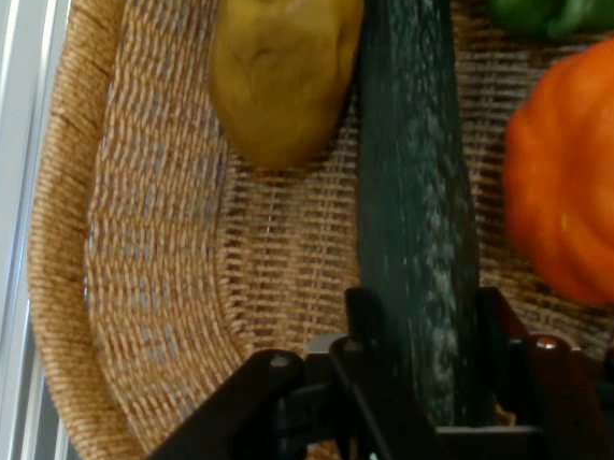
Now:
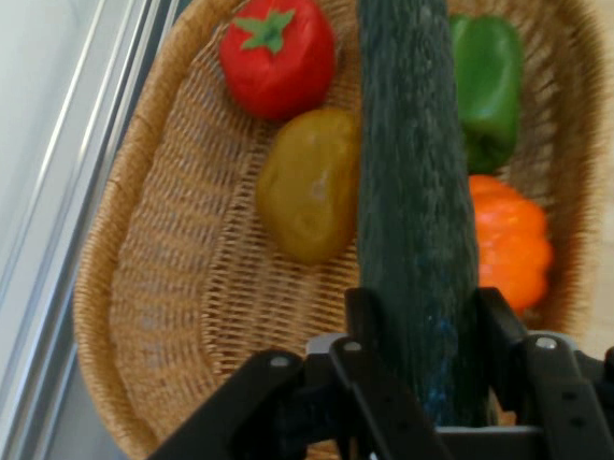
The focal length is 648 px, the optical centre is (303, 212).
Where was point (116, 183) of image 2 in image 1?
[61, 116]
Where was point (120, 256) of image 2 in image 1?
[90, 220]
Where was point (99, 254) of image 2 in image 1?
[54, 225]
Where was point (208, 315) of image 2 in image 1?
[228, 280]
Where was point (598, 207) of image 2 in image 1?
out of view
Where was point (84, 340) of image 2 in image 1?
[50, 356]
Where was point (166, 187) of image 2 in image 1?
[141, 108]
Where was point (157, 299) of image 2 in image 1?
[156, 266]
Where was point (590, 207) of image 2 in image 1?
out of view
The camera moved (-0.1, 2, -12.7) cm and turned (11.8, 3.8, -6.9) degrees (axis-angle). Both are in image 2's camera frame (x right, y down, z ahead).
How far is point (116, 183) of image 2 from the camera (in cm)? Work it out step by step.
In image 1: (61, 116)
Lens distortion: small
Without the rotation = (61, 116) rotated by (-11.8, -3.8, 6.9) degrees = (20, 218)
Disparity in x = 20 - 116 = -96 px
Pixels from centre = 20 - 303 = -283 px
Depth = (focal length × move right - pixels from centre × move ahead) / disparity = (648 × (-0.1) - (-283) × (-12.7)) / (-96) = (-64.8 - 3594.1) / (-96) = -3658.9 / (-96) = 38.1 cm
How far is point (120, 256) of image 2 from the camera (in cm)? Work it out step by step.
In image 1: (90, 220)
Lens distortion: small
Without the rotation = (90, 220) rotated by (-11.8, -3.8, 6.9) degrees = (29, 327)
Disparity in x = 29 - 120 = -91 px
Pixels from centre = 29 - 303 = -274 px
Depth = (focal length × move right - pixels from centre × move ahead) / disparity = (648 × (-0.1) - (-274) × (-12.7)) / (-91) = (-64.8 - 3479.8) / (-91) = -3544.6 / (-91) = 39.0 cm
